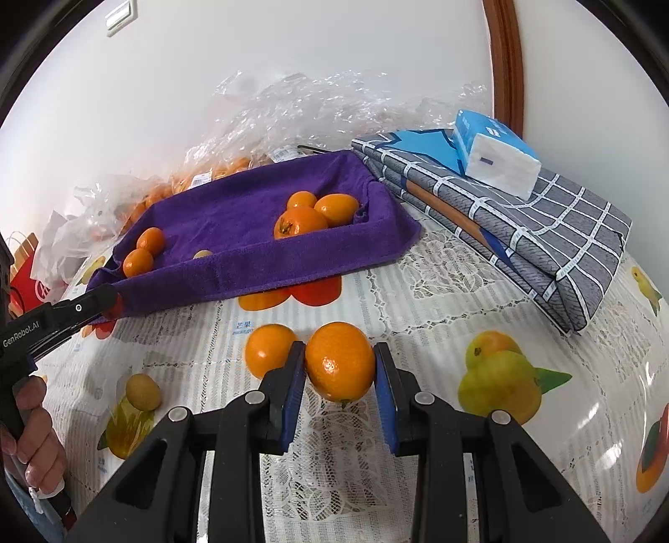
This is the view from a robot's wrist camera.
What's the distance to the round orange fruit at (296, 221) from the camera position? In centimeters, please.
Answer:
The round orange fruit at (296, 221) sits about 18.6 centimeters away.
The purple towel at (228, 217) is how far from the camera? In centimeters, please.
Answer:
29.2 centimeters or so.
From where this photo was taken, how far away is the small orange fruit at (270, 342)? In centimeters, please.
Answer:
12.2 centimeters.
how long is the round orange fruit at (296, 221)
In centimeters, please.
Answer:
Somewhere around 3.7 centimeters.
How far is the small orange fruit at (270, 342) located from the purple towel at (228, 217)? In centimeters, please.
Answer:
Estimated: 22.8 centimeters.
